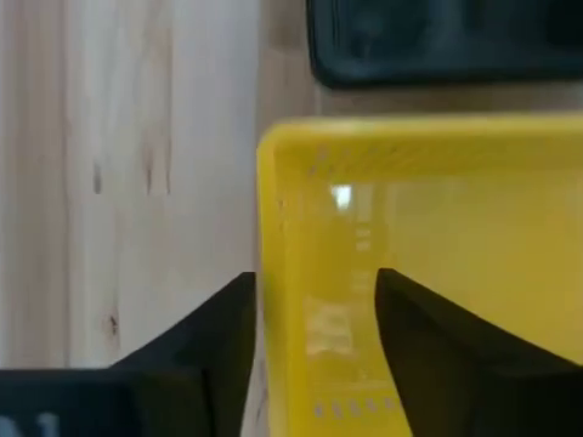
Would you say the yellow basket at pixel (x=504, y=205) is less than 5.2 centimeters from the gripper's fingertips? Return a boolean. False
